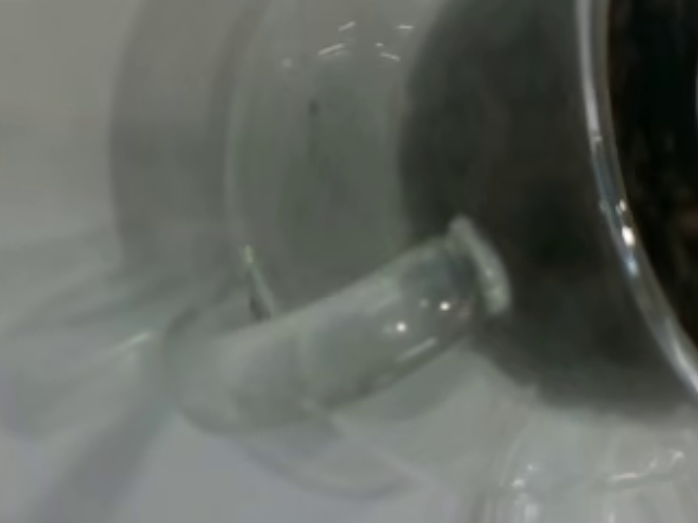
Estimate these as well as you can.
> What's the camera's distance to the spot at pixel x=131, y=254? I need it in mm. Answer in JSON.
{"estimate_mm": 203}
> Tell me the distance from the camera to the beans at pixel x=696, y=224. I need it in mm. Answer in JSON.
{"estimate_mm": 181}
> From where this photo was taken, how far away is the spot at pixel x=588, y=402? I need it in mm. Answer in JSON.
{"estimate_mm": 180}
> Could you estimate how far the spot at pixel x=462, y=285 is from the camera? I need it in mm. Answer in JSON.
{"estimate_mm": 165}
